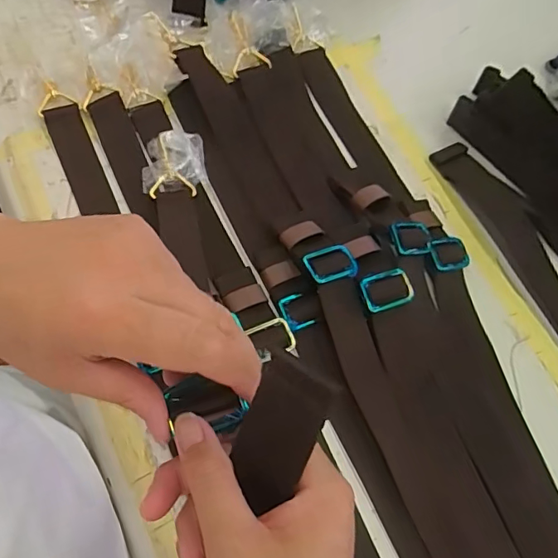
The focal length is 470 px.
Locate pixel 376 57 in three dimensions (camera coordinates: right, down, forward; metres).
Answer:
(0.098, -0.239, 0.599)

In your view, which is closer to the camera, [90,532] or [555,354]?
[90,532]

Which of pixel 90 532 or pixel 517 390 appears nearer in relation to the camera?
pixel 90 532

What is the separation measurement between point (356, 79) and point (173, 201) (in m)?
0.26

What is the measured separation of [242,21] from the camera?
1.697 ft

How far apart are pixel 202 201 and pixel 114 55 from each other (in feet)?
0.58

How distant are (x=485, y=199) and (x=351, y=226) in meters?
0.16

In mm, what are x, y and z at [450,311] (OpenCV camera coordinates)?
(147, 34, 465)

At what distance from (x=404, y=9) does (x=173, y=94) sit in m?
0.30

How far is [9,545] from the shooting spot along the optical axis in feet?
0.75

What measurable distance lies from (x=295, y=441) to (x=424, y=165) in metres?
0.41

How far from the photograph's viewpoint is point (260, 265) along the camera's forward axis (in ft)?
1.43

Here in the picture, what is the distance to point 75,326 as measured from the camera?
0.18 m

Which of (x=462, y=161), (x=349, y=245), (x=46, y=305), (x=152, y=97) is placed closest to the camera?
(x=46, y=305)

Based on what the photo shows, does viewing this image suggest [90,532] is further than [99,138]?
No

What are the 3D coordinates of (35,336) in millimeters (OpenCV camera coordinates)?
(-104, 24, 185)

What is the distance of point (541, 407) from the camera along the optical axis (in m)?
0.46

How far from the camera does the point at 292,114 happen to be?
0.53m

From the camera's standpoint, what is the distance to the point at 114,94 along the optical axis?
0.48 m

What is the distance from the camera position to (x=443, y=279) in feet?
1.54

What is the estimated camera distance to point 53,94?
46.0 centimetres

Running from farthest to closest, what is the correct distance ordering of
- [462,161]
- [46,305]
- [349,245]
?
[462,161] > [349,245] > [46,305]

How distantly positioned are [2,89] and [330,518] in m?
0.50
